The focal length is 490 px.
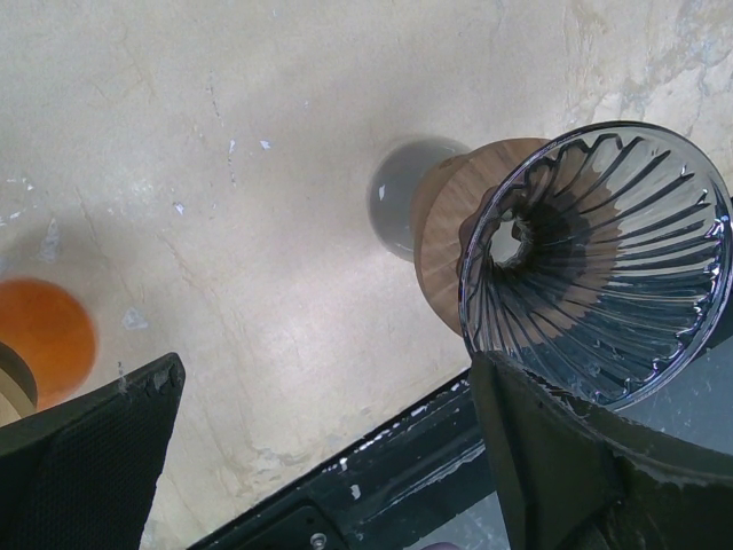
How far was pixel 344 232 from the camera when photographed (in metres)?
0.354

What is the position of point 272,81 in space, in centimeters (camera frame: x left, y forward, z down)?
(6.2, 32.0, -12.5)

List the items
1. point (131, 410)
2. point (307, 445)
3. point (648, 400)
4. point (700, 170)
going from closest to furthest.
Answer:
point (131, 410) → point (700, 170) → point (307, 445) → point (648, 400)

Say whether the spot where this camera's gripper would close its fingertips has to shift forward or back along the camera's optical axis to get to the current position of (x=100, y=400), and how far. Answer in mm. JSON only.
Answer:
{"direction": "back", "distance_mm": 46}

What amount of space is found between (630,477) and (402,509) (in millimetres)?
381

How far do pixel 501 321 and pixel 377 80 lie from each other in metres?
0.196

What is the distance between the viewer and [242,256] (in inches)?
13.55

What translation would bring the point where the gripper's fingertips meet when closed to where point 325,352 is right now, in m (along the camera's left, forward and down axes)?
(0.022, 0.227, 0.032)

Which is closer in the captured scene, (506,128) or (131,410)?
(131,410)

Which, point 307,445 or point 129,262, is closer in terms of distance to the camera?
point 129,262

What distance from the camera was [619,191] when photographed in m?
0.195

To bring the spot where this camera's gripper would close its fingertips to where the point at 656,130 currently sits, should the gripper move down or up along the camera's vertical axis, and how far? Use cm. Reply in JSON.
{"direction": "up", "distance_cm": 7.4}

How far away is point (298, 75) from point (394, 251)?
0.452ft

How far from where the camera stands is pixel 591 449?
0.085m

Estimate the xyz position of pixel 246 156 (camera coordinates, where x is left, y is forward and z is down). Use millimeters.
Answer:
(80, 328, -79)

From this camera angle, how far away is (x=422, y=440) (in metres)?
0.407

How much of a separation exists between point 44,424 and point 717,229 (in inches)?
8.44

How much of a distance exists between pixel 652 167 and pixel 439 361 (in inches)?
9.75

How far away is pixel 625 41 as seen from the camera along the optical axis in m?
0.360

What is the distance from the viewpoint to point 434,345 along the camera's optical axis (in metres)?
0.391

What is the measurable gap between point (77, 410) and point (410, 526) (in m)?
0.388

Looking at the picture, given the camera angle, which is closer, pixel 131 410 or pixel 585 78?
pixel 131 410

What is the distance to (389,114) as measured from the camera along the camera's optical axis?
0.340 metres

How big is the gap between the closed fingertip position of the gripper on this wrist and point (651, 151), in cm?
13.0

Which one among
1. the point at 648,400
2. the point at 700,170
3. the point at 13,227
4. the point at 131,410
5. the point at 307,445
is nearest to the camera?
the point at 131,410

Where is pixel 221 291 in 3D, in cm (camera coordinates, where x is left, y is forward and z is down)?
(10.3, 34.7, 1.2)

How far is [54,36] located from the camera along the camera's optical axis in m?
0.290
